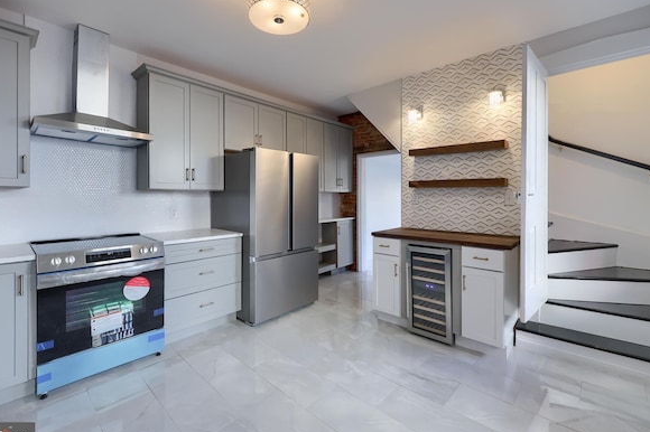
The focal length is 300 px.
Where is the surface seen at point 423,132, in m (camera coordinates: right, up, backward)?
(1.12, 0.96, -3.48)

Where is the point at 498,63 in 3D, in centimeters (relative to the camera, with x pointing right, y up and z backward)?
(167, 148, -295)

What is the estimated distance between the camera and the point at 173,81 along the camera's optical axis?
2.88 m

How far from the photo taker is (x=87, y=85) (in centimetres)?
247

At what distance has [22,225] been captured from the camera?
7.64ft

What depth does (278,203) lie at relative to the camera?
320 centimetres

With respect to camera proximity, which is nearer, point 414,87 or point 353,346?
point 353,346

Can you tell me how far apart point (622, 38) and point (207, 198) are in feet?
13.2

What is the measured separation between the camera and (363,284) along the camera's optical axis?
4485 mm

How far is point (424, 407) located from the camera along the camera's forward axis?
6.29 ft

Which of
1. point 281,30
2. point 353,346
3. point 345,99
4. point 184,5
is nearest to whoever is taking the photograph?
point 281,30

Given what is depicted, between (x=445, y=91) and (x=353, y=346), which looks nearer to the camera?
(x=353, y=346)

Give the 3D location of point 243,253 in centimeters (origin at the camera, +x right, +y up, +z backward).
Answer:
(-85, -39, -314)

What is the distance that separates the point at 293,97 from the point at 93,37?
7.88ft

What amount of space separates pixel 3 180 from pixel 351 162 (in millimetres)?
4203

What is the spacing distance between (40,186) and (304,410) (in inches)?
105

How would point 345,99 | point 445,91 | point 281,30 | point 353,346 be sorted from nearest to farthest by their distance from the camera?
point 281,30 < point 353,346 < point 445,91 < point 345,99

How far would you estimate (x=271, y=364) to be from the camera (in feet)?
7.81

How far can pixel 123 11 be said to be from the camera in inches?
88.9

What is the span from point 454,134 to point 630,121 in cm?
174

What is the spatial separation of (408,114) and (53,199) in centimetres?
360

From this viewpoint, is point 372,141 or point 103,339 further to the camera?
point 372,141

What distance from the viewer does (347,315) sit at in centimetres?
338
